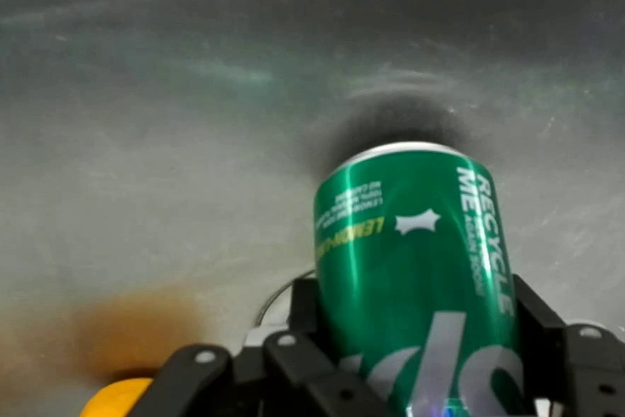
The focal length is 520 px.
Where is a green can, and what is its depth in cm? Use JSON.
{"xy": [411, 256], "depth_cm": 13.2}
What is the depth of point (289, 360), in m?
0.113
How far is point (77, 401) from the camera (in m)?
0.256
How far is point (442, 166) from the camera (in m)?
0.142
